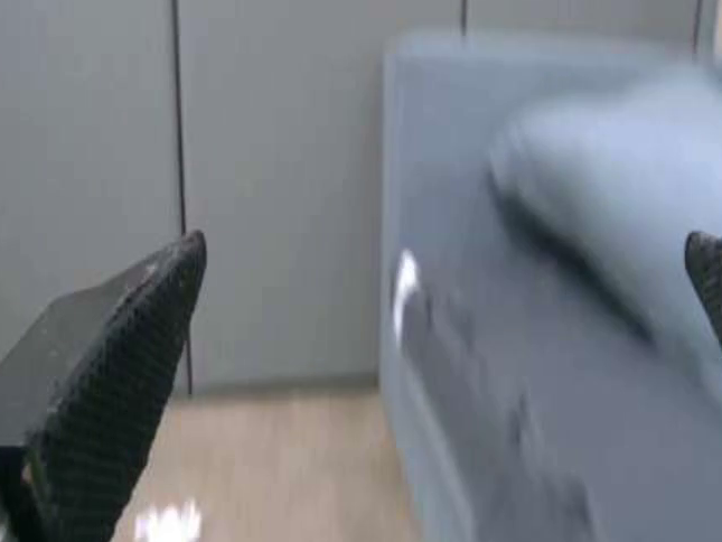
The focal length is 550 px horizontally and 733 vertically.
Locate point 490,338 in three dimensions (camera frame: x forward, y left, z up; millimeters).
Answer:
(612, -147, -57)

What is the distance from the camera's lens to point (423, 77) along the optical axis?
0.999 meters

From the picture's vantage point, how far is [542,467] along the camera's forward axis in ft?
1.414

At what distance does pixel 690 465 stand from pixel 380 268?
86.7cm

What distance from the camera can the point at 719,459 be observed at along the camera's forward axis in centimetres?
42.2

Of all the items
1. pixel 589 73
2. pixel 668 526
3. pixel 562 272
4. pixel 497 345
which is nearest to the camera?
pixel 668 526

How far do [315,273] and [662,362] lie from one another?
79.7 cm

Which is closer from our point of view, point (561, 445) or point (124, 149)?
point (561, 445)

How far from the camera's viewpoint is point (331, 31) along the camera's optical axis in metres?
1.111

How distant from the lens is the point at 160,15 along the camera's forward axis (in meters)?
1.067

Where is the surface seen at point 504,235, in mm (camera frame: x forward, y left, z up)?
(1057, -282, 53)

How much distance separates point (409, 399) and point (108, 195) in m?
0.727

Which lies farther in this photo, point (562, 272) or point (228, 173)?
point (228, 173)

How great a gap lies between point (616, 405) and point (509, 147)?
516 millimetres

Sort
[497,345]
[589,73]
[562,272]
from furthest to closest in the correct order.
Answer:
[589,73] > [562,272] > [497,345]

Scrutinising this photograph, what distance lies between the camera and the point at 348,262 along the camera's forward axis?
1239 millimetres

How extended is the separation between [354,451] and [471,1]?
738 millimetres

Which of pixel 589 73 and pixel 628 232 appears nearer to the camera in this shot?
pixel 628 232

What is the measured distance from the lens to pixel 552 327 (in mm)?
636

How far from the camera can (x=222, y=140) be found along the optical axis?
1140mm

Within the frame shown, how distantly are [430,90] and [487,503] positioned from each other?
656mm

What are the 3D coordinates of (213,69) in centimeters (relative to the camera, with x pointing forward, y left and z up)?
(110.4, 29.7, 30.5)

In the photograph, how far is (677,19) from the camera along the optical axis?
119.2 cm
